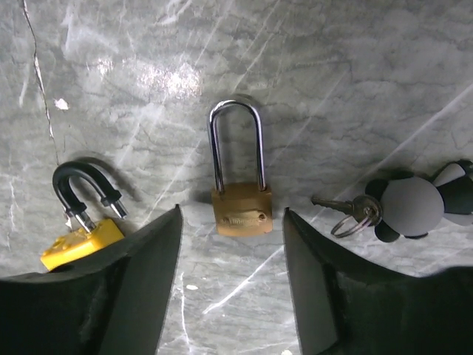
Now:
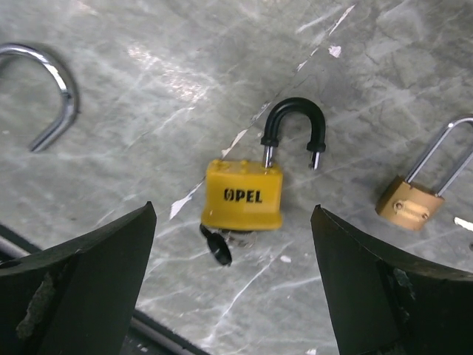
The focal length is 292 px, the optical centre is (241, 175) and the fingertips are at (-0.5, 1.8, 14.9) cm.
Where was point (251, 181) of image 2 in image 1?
[80, 251]
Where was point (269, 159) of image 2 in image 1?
[85, 223]
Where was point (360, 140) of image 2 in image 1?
[154, 168]
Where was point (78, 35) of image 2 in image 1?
out of view
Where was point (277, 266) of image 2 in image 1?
[191, 295]
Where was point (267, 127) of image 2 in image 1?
[64, 198]
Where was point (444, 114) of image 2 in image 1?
[205, 106]
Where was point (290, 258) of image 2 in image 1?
[195, 285]
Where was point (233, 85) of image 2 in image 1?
[24, 172]
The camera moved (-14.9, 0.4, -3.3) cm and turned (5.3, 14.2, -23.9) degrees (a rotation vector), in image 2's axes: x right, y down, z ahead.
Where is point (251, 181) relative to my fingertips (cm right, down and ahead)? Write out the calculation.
In image 1: (80, 251)
Lens distortion: small
With the camera's turn undone = (80, 251) rotated by (-5.3, -14.2, 23.9) degrees = (-64, 192)
Disparity in x = -64 - 251 = -315 px
Pixels from centre = -64 - 241 = -305 px
Depth = (focal length × move right - pixels from centre × move ahead) / disparity = (292 × (-14.9) - (-305) × (-3.3)) / (-315) = (-4350.8 - 1006.5) / (-315) = -5357.3 / (-315) = 17.0 cm
Right of the camera = (x - centre x) × depth / focal length = (251 - 241) × 17.0 / 292 = 0.6 cm
Down from the camera = (y - centre y) × depth / focal length = (181 - 175) × 17.0 / 292 = 0.3 cm
From the fingertips = (right, down, depth) - fingertips = (0.6, 0.3, 17.0) - (-0.5, 1.8, 14.9) = (1.1, -1.5, 2.1) cm
Between the fingers? no
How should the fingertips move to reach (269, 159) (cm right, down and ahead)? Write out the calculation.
In image 1: (85, 223)
Lens distortion: small
With the camera's turn undone = (85, 223) rotated by (-5.3, -14.2, 23.9) degrees = (-40, 164)
Disparity in x = -40 - 269 = -309 px
Pixels from centre = -40 - 241 = -281 px
Depth = (focal length × move right - pixels from centre × move ahead) / disparity = (292 × (-14.9) - (-281) × (-3.3)) / (-309) = (-4350.8 - 927.3) / (-309) = -5278.1 / (-309) = 17.1 cm
Right of the camera = (x - centre x) × depth / focal length = (269 - 241) × 17.1 / 292 = 1.6 cm
Down from the camera = (y - centre y) × depth / focal length = (159 - 175) × 17.1 / 292 = -0.9 cm
From the fingertips = (right, down, depth) - fingertips = (1.6, -0.9, 17.1) - (-0.5, 1.8, 14.9) = (2.1, -2.7, 2.2) cm
Between the fingers? no
